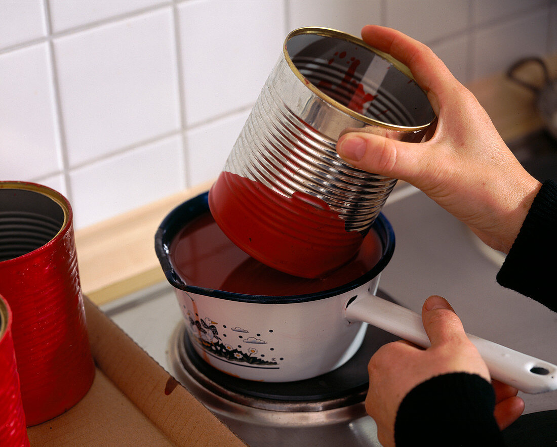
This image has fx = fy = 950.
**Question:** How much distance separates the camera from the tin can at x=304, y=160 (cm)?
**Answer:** About 55.1 cm.

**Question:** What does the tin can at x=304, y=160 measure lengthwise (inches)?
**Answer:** Around 5.8 in long.

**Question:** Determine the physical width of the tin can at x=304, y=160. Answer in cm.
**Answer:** My estimate is 9.8 cm.

